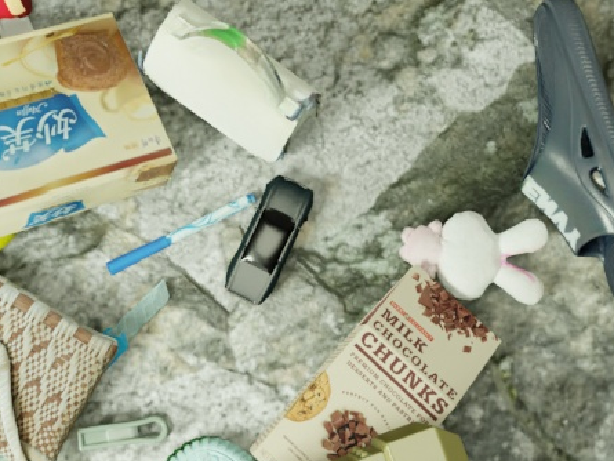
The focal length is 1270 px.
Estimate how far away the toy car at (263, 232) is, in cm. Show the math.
Endpoints: (296, 181), (241, 297)
True size ≈ 10.9 cm
Size in pixels = √((296 − 241)² + (297 − 181)²) = 128 px
Depth = focal length × true size / size in pixels = 1270 × 10.9 / 128 = 108.1 cm
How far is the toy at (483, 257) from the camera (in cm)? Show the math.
Endpoints: (400, 233), (544, 244)
True size ≈ 12.3 cm
Size in pixels = √((544 − 400)² + (244 − 233)²) = 144 px
Depth = focal length × true size / size in pixels = 1270 × 12.3 / 144 = 108.5 cm
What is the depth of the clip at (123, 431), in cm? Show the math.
Endpoints: (76, 442), (170, 426)
True size ≈ 7.9 cm
Size in pixels = √((170 − 76)² + (442 − 426)²) = 95 px
Depth = focal length × true size / size in pixels = 1270 × 7.9 / 95 = 105.6 cm
